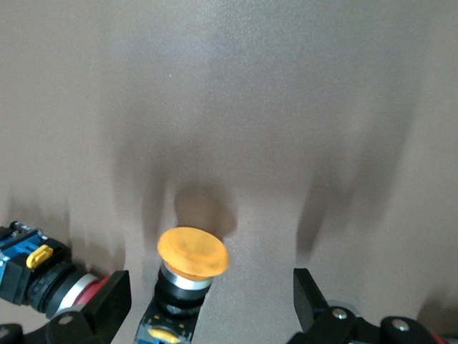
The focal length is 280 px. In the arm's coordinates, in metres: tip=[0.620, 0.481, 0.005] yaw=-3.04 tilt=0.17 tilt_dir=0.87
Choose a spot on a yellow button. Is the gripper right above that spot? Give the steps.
Yellow button: pixel (190, 257)
Where the gripper would land: (212, 274)
Error right in the image ≈ -0.005 m
Error up in the image ≈ 0.026 m
Image right, in the arm's axes = (cos(yaw), sin(yaw)) = (cos(-3.04), sin(-3.04)) = (-0.995, -0.101)
Image up, in the arm's axes = (-sin(yaw), cos(yaw)) = (0.101, -0.995)
Move = error right * image right + error up * image up = -0.005 * (-0.995, -0.101) + 0.026 * (0.101, -0.995) = (0.008, -0.025) m
Target = tip + move = (0.620, 0.481) + (0.008, -0.025) = (0.628, 0.456) m
Distance to move = sqrt(0.008^2 + (-0.025)^2) = 0.026 m
Lined up (within 0.02 m)? 0.026 >= 0.02, so no
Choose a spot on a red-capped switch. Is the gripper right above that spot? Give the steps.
Red-capped switch: pixel (44, 276)
Where the gripper would land: (212, 274)
Error right in the image ≈ -0.089 m
Error up in the image ≈ 0.007 m
Image right, in the arm's axes = (cos(yaw), sin(yaw)) = (cos(-3.04), sin(-3.04)) = (-0.995, -0.101)
Image up, in the arm's axes = (-sin(yaw), cos(yaw)) = (0.101, -0.995)
Move = error right * image right + error up * image up = -0.089 * (-0.995, -0.101) + 0.007 * (0.101, -0.995) = (0.089, 0.002) m
Target = tip + move = (0.620, 0.481) + (0.089, 0.002) = (0.709, 0.483) m
Distance to move = sqrt(0.089^2 + 0.002^2) = 0.089 m
Lined up (within 0.02 m)? 0.089 >= 0.02, so no
